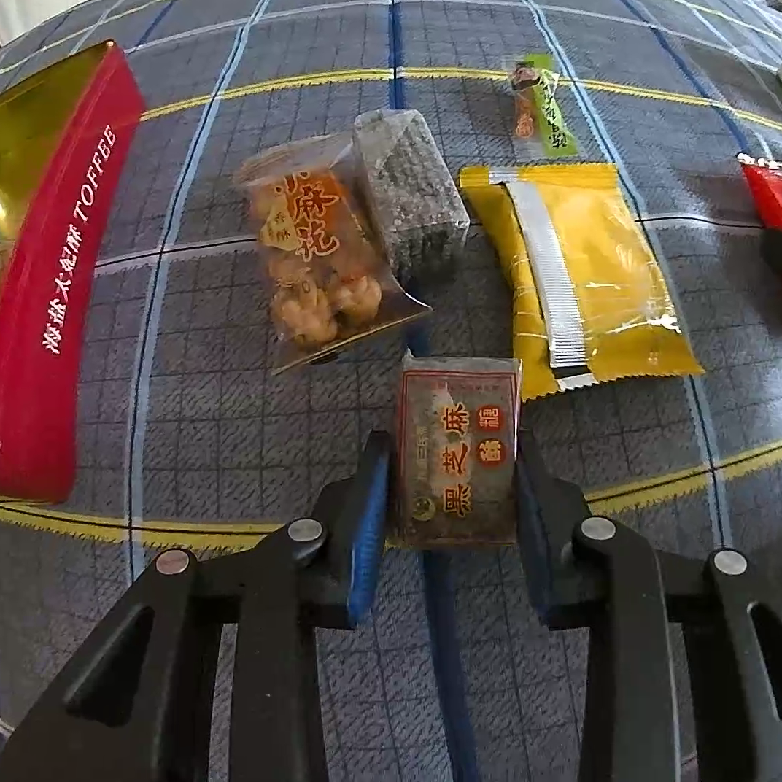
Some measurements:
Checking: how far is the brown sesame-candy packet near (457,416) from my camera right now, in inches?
Approximately 4.2 inches

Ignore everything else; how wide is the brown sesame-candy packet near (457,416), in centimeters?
Approximately 2.9 centimeters

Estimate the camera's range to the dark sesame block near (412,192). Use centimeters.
Approximately 13.5 centimeters

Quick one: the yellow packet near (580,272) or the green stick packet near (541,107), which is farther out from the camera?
The green stick packet

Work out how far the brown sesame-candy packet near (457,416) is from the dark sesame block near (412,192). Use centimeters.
Approximately 7.1 centimeters

